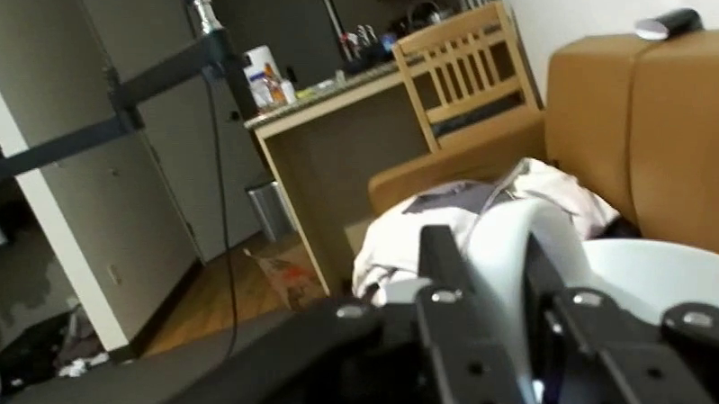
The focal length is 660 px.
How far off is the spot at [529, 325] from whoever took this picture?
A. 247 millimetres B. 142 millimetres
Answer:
B. 142 millimetres
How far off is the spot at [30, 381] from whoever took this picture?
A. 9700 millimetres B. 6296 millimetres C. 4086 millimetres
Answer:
C. 4086 millimetres
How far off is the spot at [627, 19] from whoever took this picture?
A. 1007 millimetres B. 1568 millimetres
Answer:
B. 1568 millimetres
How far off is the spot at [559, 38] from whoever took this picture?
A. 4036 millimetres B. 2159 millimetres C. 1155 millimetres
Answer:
B. 2159 millimetres
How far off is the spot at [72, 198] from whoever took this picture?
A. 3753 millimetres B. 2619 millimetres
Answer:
A. 3753 millimetres
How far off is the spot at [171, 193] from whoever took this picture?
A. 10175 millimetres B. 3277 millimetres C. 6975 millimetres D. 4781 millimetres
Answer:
D. 4781 millimetres
